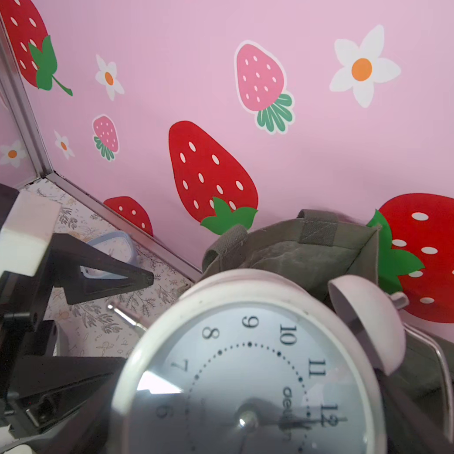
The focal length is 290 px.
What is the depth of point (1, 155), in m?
0.656
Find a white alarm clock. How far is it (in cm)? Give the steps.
Position in the image: (246, 401)
Opposite edges: (119, 379), (376, 379)
Apparent span = 376 - 119 = 257 px
Real span ≈ 6.5 cm
Distance = focal length × real span / apparent span = 290 × 6.5 / 257 = 7.3 cm
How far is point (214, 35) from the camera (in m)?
0.339
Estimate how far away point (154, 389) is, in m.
0.074
